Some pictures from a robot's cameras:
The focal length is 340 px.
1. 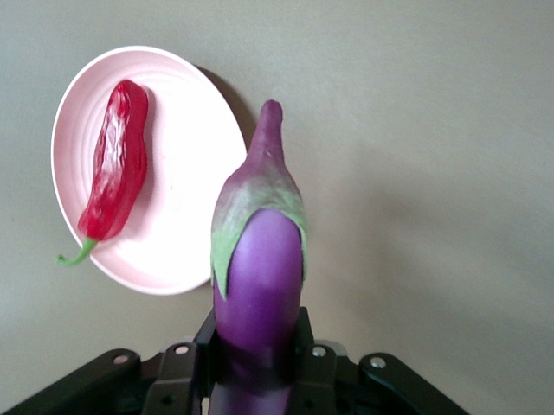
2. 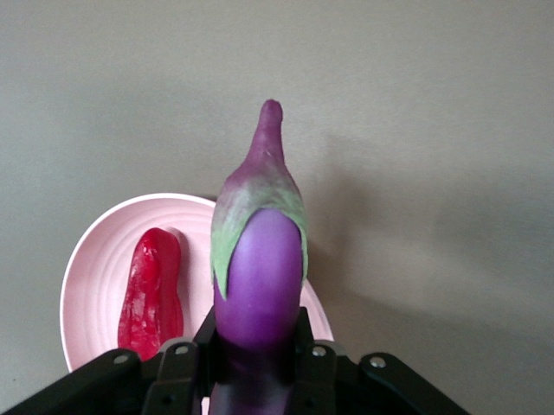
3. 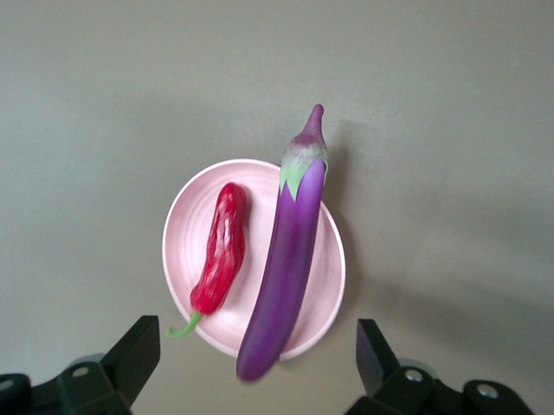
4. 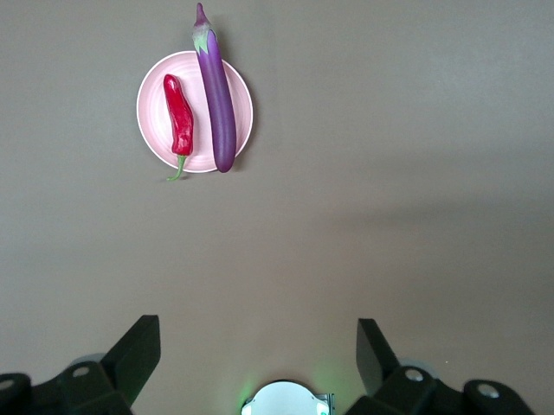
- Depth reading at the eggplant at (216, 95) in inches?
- Around 20.4 inches.
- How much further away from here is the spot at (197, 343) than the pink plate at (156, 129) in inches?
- Estimated 4.4 inches.
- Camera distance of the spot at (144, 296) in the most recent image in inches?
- That's 26.6 inches.
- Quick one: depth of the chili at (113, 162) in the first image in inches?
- 10.3 inches from the camera.
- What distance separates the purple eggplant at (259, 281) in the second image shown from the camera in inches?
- Roughly 4.3 inches from the viewpoint.
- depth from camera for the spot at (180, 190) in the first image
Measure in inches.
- Its depth is about 11.0 inches.
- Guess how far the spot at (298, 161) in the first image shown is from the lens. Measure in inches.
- That's 9.8 inches.
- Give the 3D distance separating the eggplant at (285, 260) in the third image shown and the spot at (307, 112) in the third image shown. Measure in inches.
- Best guess: 5.6 inches.
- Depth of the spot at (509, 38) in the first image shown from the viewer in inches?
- About 7.5 inches.
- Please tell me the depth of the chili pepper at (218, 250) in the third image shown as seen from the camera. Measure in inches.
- 12.7 inches.
